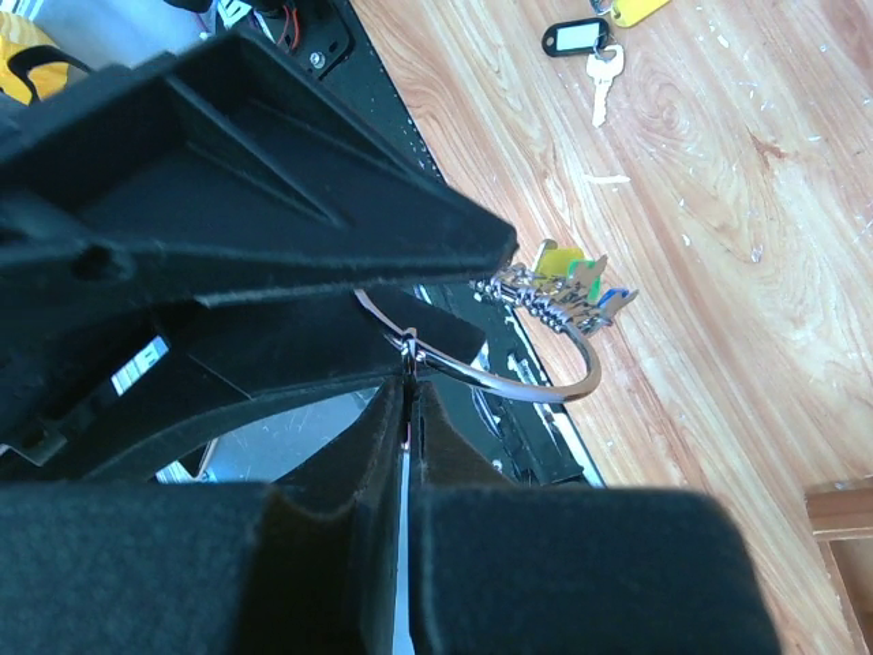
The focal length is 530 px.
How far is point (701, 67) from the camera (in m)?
0.341
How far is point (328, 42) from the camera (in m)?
0.471
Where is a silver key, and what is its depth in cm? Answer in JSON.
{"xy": [604, 71], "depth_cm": 37.0}
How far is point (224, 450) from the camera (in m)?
0.653
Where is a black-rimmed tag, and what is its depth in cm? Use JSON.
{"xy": [577, 37], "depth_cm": 37.0}
